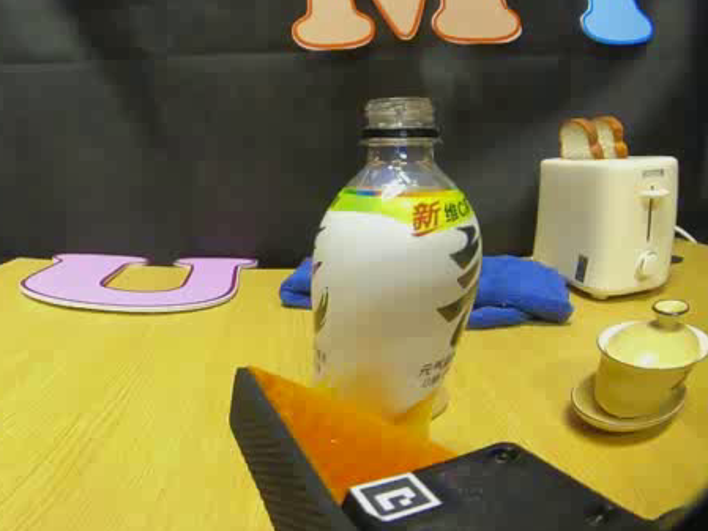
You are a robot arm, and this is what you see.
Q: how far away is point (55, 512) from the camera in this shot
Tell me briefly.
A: The z-distance from the camera to point (55, 512) is 19.7 cm.
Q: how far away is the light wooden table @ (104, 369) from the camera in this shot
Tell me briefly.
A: The light wooden table @ (104, 369) appears at a camera distance of 37.7 cm.
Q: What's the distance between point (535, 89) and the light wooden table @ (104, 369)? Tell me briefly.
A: Going straight from point (535, 89) to the light wooden table @ (104, 369) covers 74.6 cm.
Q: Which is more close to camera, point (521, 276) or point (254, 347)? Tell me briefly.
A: Between point (521, 276) and point (254, 347), the one closer to the camera is point (254, 347).
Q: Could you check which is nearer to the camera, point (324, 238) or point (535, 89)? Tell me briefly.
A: In the comparison between point (324, 238) and point (535, 89), the closer to the camera is point (324, 238).
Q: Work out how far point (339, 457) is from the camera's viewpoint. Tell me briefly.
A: Seen from the camera, point (339, 457) lies at a depth of 11.0 cm.
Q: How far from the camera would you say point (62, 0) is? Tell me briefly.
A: From where the picture was taken, point (62, 0) is about 60.5 cm away.
